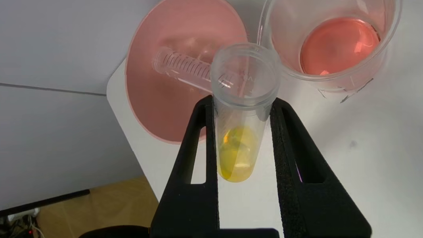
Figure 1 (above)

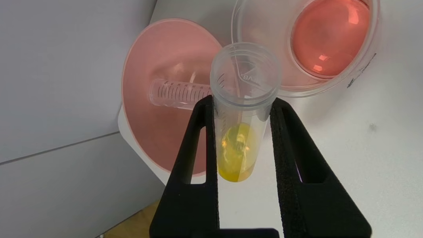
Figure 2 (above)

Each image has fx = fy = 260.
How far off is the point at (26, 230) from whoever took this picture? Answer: Seen from the camera, the point at (26, 230) lies at a depth of 17.3 inches.
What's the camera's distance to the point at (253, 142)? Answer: The distance from the camera to the point at (253, 142) is 5.4 inches.
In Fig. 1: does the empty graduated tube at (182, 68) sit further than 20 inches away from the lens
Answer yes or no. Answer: no
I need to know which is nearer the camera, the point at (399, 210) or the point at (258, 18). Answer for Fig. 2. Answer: In the depth comparison of the point at (399, 210) and the point at (258, 18), the closer one is the point at (258, 18).
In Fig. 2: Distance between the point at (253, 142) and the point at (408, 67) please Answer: The estimated distance from the point at (408, 67) to the point at (253, 142) is 6.0 inches.
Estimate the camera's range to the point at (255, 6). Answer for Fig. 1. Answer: The camera is separated from the point at (255, 6) by 11.3 inches.
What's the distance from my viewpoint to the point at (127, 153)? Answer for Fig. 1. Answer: The point at (127, 153) is at a depth of 27.7 inches.
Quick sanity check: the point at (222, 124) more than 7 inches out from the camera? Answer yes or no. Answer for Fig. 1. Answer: no
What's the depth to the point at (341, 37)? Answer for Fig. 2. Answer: The estimated depth of the point at (341, 37) from the camera is 8.4 inches.
